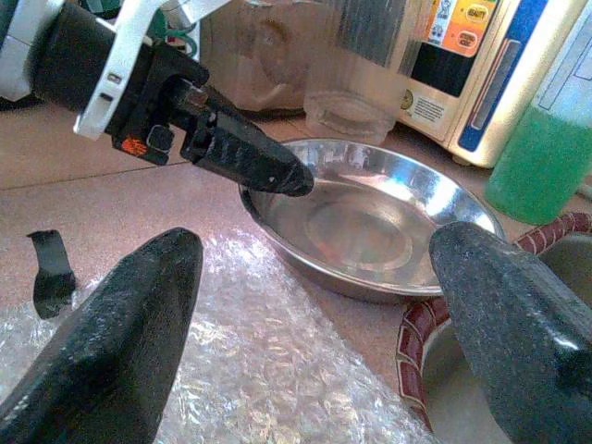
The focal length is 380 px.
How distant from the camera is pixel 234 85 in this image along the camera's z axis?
0.36 m

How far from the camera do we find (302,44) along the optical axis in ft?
1.13

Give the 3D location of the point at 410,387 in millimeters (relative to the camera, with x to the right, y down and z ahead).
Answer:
(51, 77, 168)

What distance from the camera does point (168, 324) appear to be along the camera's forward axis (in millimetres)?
73

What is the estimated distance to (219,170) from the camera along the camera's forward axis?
0.19m

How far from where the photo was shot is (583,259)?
0.33 meters

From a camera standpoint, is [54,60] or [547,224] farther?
[547,224]

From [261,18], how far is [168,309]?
0.31 metres

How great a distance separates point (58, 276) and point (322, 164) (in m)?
0.19

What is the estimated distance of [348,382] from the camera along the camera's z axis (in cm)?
13.9

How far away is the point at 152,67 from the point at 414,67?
26.9 cm

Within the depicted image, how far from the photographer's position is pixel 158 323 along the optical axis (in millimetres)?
68

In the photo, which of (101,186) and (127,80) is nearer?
(127,80)

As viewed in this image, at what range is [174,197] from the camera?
0.25m

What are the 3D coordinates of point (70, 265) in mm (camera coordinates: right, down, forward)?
(-115, 25, 188)

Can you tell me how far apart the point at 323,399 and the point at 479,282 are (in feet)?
0.26

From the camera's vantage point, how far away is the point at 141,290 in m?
0.07

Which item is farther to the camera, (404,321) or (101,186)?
(101,186)

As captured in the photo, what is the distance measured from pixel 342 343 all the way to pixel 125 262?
11.9 cm

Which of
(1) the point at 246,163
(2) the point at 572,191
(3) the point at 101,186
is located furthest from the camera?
(2) the point at 572,191

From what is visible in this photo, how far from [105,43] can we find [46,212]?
124mm

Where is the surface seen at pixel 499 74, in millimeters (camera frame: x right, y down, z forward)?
(158, -112, 289)

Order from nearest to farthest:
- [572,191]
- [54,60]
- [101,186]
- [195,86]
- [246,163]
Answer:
[54,60] → [195,86] → [246,163] → [101,186] → [572,191]
